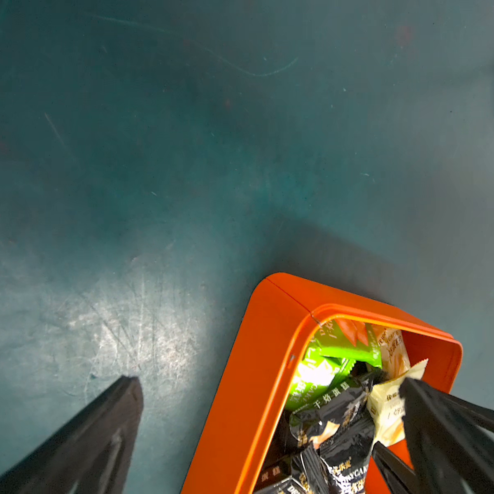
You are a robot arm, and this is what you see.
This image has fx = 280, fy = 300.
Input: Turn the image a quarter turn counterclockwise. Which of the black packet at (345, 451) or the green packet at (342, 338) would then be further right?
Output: the black packet
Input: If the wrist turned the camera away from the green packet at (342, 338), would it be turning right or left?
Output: left
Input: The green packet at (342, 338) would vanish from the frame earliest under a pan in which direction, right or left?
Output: left
